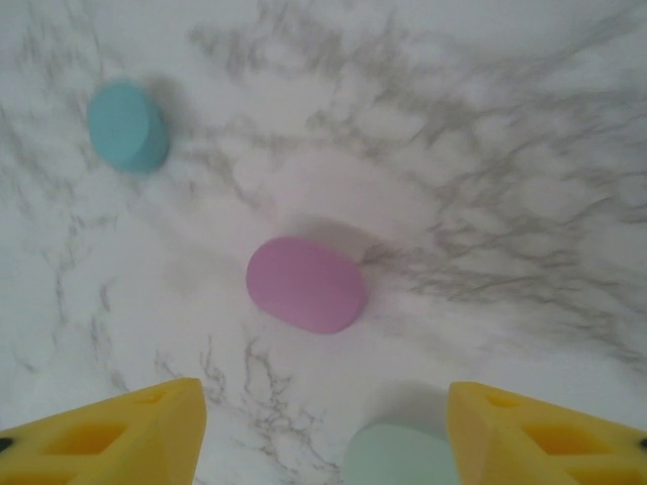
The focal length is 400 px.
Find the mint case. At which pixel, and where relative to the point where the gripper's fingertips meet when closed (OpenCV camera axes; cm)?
[404, 456], offset (3.3, 5.2, 7.1)

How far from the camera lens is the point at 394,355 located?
19.6 centimetres

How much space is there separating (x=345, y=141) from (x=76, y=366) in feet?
0.672

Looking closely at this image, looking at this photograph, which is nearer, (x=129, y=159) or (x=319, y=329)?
(x=319, y=329)

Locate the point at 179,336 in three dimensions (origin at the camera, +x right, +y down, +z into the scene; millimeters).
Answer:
(-81, 51, 223)

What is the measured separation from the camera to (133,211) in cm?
24.9

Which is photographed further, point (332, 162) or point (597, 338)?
point (332, 162)

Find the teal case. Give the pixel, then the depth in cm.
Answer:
(126,124), 23.5 cm

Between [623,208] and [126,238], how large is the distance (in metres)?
0.271

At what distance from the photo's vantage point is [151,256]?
0.239m

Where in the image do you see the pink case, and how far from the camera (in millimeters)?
[306, 285], 189 millimeters

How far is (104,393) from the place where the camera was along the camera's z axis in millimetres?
224

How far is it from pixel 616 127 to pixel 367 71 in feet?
0.441

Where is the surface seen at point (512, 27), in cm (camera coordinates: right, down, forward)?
(10.6, -12.3, 22.3)

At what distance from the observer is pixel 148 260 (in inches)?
9.40

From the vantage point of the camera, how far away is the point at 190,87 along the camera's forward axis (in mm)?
263

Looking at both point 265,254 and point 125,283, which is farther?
point 125,283

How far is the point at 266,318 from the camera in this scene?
0.215m

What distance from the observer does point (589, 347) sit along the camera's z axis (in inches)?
7.04

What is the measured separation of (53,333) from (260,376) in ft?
0.449
